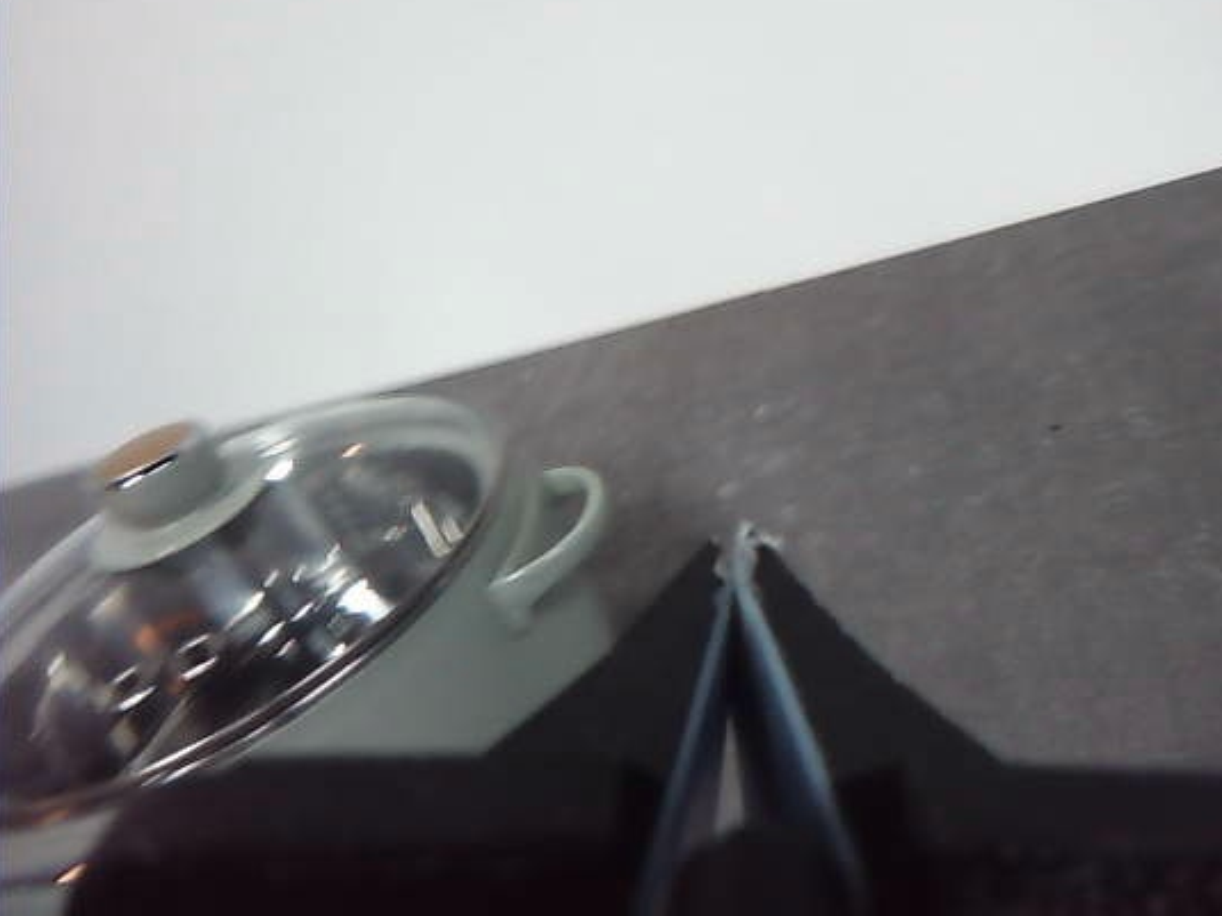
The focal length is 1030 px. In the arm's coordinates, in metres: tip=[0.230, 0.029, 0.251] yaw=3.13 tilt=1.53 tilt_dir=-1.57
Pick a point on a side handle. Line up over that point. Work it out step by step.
Side handle: pixel (549, 535)
Spot straight below the gripper: below the picture
Error right in the picture: about -0.111 m
Error up in the picture: about 0.220 m
Picture right, in the arm's axes = (cos(yaw), sin(yaw)) = (cos(3.13), sin(3.13)) = (-1.000, 0.012)
Picture up, in the arm's axes = (-sin(yaw), cos(yaw)) = (-0.012, -1.000)
Move = error right * picture right + error up * picture up = -0.111 * (-1.000, 0.012) + 0.220 * (-0.012, -1.000) = (0.108, -0.221) m
Target = tip + move = (0.230, 0.029) + (0.108, -0.221) = (0.338, -0.192) m
Length of the move = sqrt(0.108^2 + (-0.221)^2) = 0.246 m
Lined up to begin with (within 0.02 m)? 0.246 >= 0.02, so no
